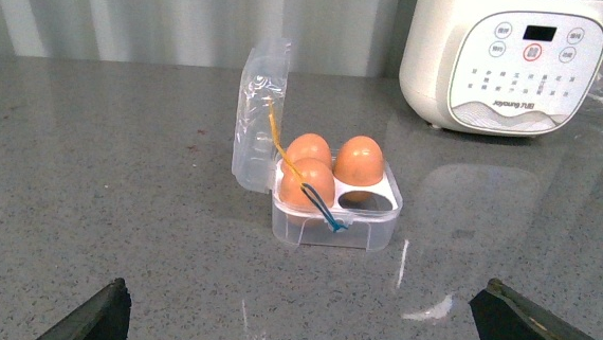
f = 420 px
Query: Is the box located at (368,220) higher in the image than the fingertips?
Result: yes
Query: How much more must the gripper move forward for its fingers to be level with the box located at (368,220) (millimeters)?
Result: 186
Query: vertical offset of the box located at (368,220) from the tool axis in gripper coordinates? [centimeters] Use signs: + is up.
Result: -9.6
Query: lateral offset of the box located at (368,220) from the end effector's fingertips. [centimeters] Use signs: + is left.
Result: -6.9
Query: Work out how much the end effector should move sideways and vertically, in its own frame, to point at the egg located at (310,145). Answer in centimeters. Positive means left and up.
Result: [-3.0, -6.1]
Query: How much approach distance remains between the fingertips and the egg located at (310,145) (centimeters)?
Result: 24.6
